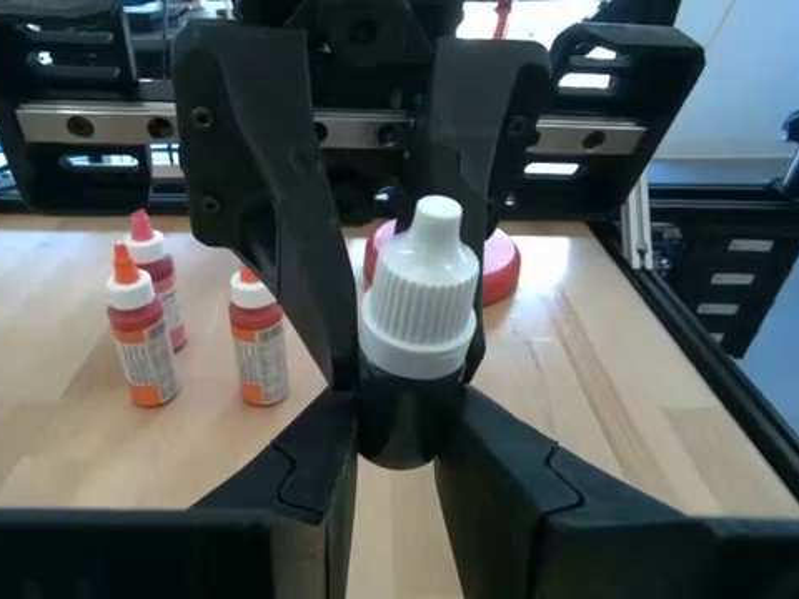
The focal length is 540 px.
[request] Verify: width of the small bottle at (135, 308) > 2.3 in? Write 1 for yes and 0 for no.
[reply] 0
